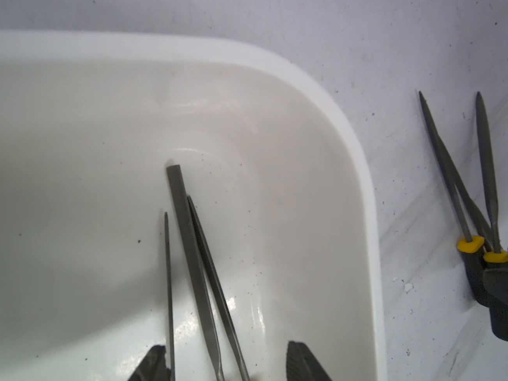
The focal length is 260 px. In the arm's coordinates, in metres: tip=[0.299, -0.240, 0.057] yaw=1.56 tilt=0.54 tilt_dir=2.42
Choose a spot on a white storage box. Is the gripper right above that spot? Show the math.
White storage box: at (361, 197)
Where the gripper would land: (189, 305)
Error right in the image ≈ 0.042 m
Error up in the image ≈ 0.052 m
Image right, in the arm's axes = (cos(yaw), sin(yaw)) = (cos(1.56), sin(1.56)) = (0.011, 1.000)
Image up, in the arm's axes = (-sin(yaw), cos(yaw)) = (-1.000, 0.011)
Move = error right * image right + error up * image up = 0.042 * (0.011, 1.000) + 0.052 * (-1.000, 0.011) = (-0.052, 0.043) m
Goal = tip + move = (0.299, -0.240) + (-0.052, 0.043) = (0.247, -0.197) m
Length of the move = sqrt((-0.052)^2 + 0.043^2) = 0.067 m
Lined up (within 0.02 m)? 0.067 >= 0.02, so no
